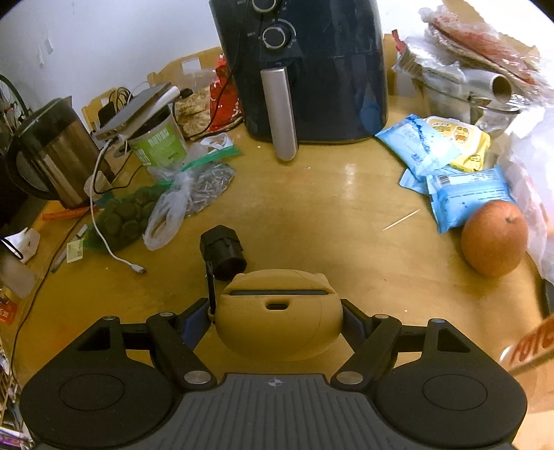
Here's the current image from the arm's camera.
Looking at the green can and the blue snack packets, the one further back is the green can.
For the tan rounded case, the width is 6.2 centimetres.
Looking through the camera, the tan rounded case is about 11.2 centimetres away.
